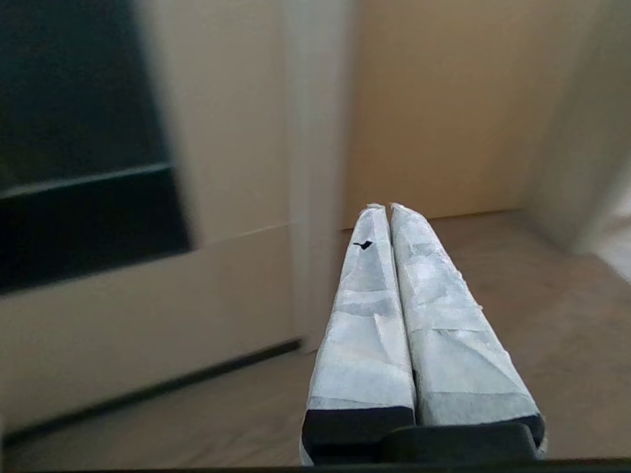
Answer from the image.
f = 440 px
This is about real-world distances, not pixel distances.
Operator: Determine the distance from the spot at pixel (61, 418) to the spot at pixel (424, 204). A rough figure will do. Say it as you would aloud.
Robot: One hundred one centimetres.
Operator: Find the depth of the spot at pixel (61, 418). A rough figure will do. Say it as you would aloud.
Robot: Eighty-nine centimetres.
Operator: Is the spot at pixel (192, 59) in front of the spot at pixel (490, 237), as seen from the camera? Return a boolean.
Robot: True
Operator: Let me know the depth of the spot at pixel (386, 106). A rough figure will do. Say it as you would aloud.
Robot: One hundred four centimetres.
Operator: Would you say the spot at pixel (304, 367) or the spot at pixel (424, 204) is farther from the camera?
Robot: The spot at pixel (424, 204).
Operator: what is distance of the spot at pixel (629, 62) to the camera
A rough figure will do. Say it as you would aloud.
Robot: Ninety-four centimetres.
